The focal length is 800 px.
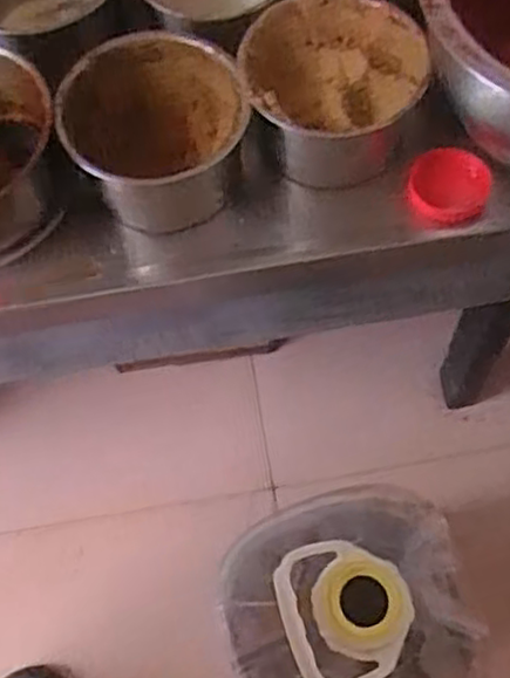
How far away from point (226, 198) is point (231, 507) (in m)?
0.662

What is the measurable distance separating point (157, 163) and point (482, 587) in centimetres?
77.1

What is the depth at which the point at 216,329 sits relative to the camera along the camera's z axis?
2.516 ft

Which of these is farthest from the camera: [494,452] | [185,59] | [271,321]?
[494,452]

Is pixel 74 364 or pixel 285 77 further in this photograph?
pixel 74 364

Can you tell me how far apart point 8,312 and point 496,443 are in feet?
2.530

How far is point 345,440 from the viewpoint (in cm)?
122.7

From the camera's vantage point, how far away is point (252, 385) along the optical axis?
1.258 meters

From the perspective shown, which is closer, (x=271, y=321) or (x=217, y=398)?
(x=271, y=321)

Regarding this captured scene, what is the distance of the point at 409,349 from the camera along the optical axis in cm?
121.8

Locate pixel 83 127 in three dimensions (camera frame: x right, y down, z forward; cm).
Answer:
(-14.1, -17.6, 65.8)

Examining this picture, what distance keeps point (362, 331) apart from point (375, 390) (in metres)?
0.092

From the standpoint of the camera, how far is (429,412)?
1.206 m

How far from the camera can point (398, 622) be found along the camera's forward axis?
666 millimetres

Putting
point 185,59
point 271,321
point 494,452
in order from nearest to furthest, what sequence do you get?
1. point 185,59
2. point 271,321
3. point 494,452

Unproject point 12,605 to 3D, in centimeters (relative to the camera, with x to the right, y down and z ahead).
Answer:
(-35.6, 39.1, 119.8)

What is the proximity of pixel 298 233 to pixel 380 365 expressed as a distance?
0.594 meters

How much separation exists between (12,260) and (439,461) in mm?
753

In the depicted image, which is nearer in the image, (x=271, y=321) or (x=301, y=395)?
(x=271, y=321)

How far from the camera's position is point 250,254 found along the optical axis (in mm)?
672

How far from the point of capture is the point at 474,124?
0.608 m

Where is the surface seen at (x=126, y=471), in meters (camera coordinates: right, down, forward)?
(-0.197, 0.202, 1.238)

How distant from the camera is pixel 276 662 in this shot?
29.92 inches
